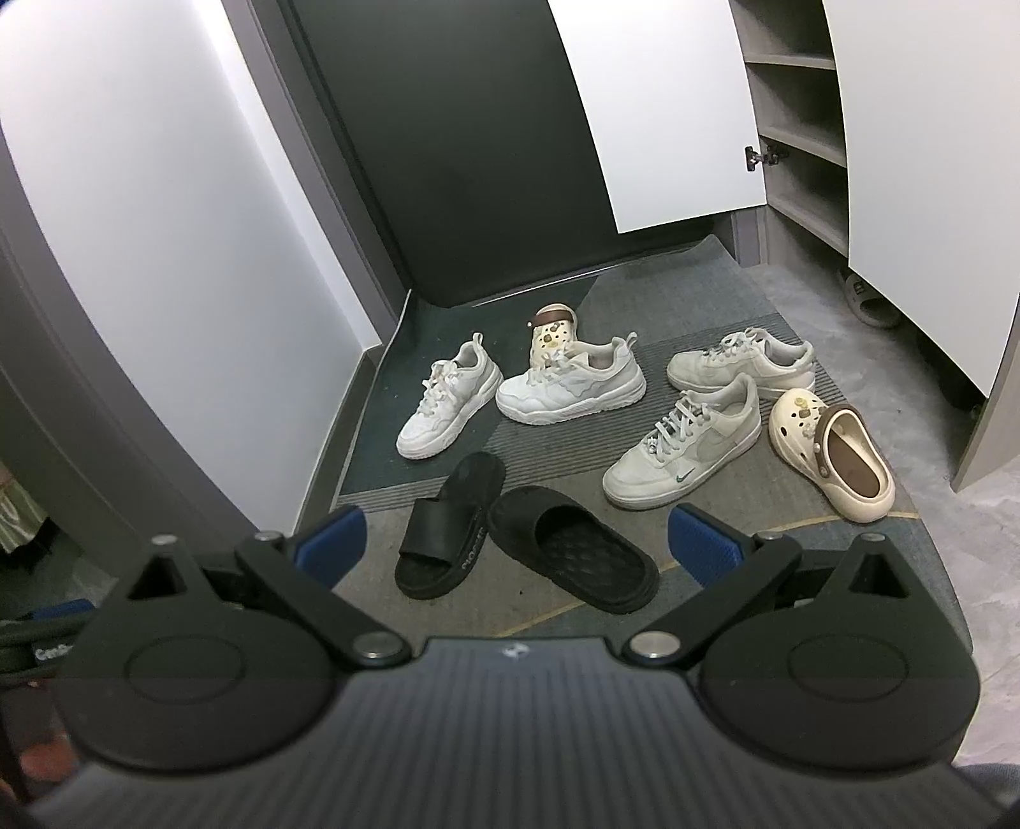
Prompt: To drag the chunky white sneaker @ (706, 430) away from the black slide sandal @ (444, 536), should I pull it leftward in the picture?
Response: no

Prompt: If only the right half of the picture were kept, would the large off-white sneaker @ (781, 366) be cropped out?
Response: no

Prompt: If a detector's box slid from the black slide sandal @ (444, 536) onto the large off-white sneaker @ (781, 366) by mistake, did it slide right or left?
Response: right

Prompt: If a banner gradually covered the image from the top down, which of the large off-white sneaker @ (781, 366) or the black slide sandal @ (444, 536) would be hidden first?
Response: the large off-white sneaker

